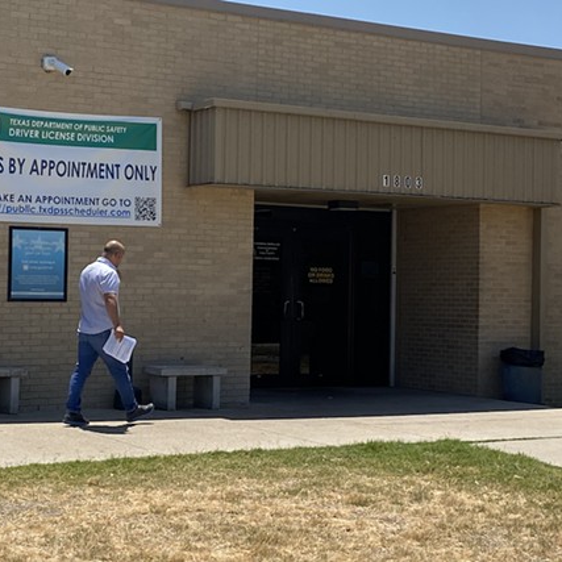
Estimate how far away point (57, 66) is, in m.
13.875
